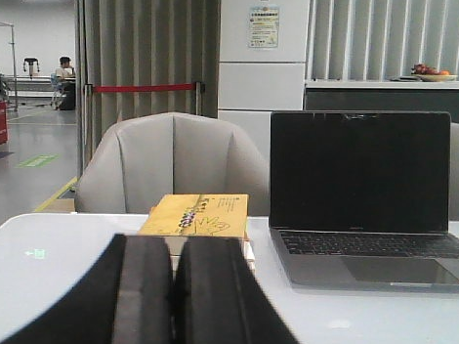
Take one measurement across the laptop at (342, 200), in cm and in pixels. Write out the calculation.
True size ≈ 29.4 cm
Endpoints: (271, 200), (447, 200)
Size in the image = 447 − 271 = 176 px
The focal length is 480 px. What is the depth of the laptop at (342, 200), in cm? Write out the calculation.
Depth = focal length × true size / size in the image = 480 × 29.4 / 176 = 80.2 cm
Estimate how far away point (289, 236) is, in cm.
78.5
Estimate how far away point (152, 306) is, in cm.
8.8
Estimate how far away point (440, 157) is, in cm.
81.2
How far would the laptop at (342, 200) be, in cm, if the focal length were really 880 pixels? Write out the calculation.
Depth = focal length × true size / size in the image = 880 × 29.4 / 176 = 147.0 cm
